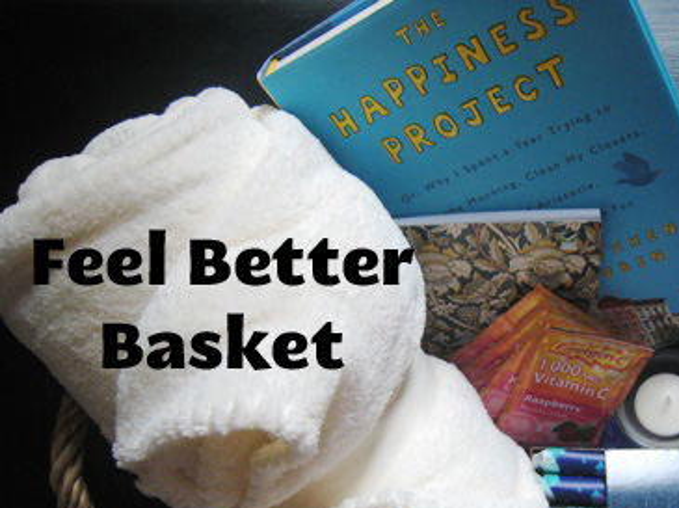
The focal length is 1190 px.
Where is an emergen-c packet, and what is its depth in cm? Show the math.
Position in the image: (519, 334)
Endpoints: (460, 367), (573, 306)
Size in the image = sqrt((573 - 460)**2 + (367 - 306)**2) = 128 px
Actual size ~ 6.7 cm
Depth = focal length * actual size / size in the image = 1190 * 6.7 / 128 = 62.3 cm
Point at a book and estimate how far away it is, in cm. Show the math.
Position in the image: (499, 267)
Endpoints: (425, 285), (599, 239)
Size in the image = sqrt((599 - 425)**2 + (285 - 239)**2) = 180 px
Actual size ~ 9.1 cm
Depth = focal length * actual size / size in the image = 1190 * 9.1 / 180 = 60.2 cm
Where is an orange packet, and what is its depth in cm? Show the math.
Position in the image: (570, 387)
Endpoints: (505, 432), (635, 345)
Size in the image = sqrt((635 - 505)**2 + (432 - 345)**2) = 156 px
Actual size ~ 8.0 cm
Depth = focal length * actual size / size in the image = 1190 * 8.0 / 156 = 61.0 cm
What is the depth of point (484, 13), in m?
0.500
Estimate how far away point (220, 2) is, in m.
0.682
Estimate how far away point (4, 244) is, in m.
0.475
